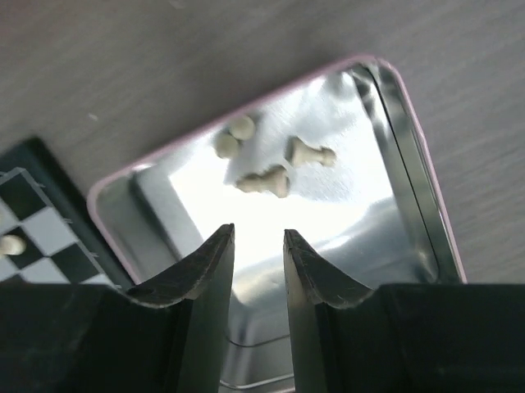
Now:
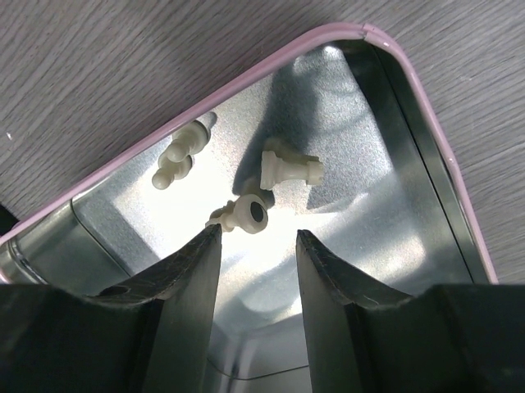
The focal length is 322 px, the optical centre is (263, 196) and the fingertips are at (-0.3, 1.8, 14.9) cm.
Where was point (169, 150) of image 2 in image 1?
[224, 134]
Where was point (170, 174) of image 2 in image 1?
[222, 152]
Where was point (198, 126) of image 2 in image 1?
[249, 118]
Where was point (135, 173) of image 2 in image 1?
[193, 150]
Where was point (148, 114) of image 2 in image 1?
[208, 106]
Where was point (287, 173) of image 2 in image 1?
[310, 155]
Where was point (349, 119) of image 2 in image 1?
[354, 123]
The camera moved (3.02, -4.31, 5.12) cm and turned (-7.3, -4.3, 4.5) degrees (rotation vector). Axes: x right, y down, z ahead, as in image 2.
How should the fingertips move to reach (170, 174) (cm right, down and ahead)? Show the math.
Same point in image 1: (222, 152)
Lens distortion: small
Without the rotation = (222, 152) rotated by (7.3, 4.3, -4.5) degrees = (241, 112)
Parallax in x = 241 - 170 = 71 px
Pixels from centre = 241 - 263 = -22 px
Depth = (focal length * move right - pixels from centre * move ahead) / parallax = (322 * 3.02 - (-22) * 5.12) / 71 = (972.44 - (-112.64)) / 71 = 1085.08 / 71 = 15.3 cm
Right of the camera = (x - centre x) * depth / focal length = (170 - 263) * 15.3 / 322 = -4.4 cm
Down from the camera = (y - centre y) * depth / focal length = (174 - 196) * 15.3 / 322 = -1.0 cm
Offset = (right, down, depth) - fingertips = (-4.4, -1.0, 15.3) - (-0.3, 1.8, 14.9) = (-4.1, -2.8, 0.4) cm
Between the fingers? no
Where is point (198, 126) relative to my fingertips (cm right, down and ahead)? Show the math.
Same point in image 1: (249, 118)
Lens distortion: small
Without the rotation = (249, 118) rotated by (7.3, 4.3, -4.5) degrees = (265, 74)
Parallax in x = 265 - 198 = 67 px
Pixels from centre = 265 - 263 = 2 px
Depth = (focal length * move right - pixels from centre * move ahead) / parallax = (322 * 3.02 - 2 * 5.12) / 67 = (972.44 - 10.24) / 67 = 962.2 / 67 = 14.4 cm
Right of the camera = (x - centre x) * depth / focal length = (198 - 263) * 14.4 / 322 = -2.9 cm
Down from the camera = (y - centre y) * depth / focal length = (126 - 196) * 14.4 / 322 = -3.1 cm
Offset = (right, down, depth) - fingertips = (-2.9, -3.1, 14.4) - (-0.3, 1.8, 14.9) = (-2.6, -4.9, -0.5) cm
Between the fingers? no
